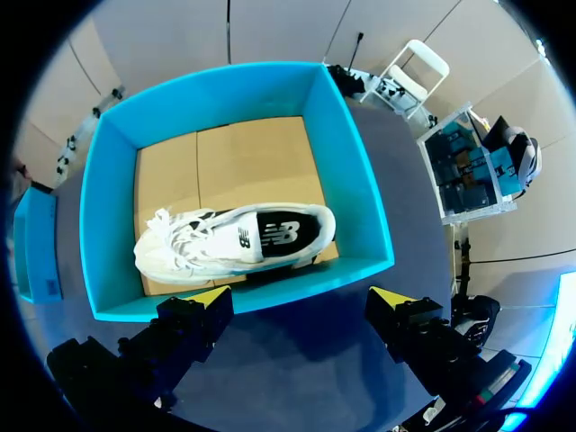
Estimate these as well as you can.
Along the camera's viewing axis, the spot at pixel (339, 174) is 25.7 centimeters out.
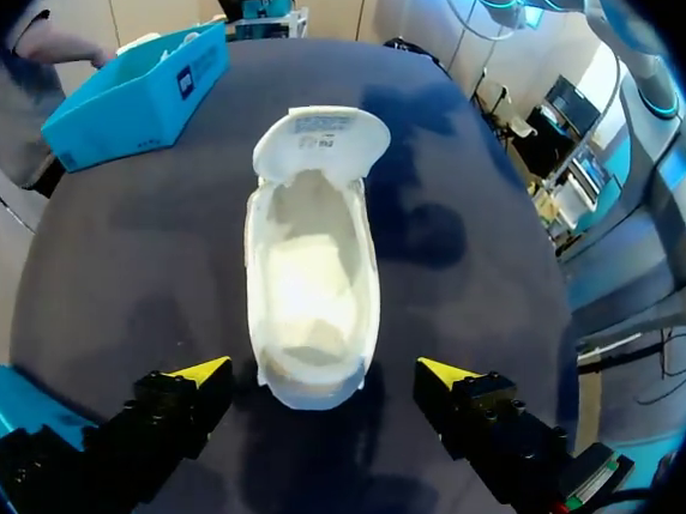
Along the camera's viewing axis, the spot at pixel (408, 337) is 23.9 centimeters out.
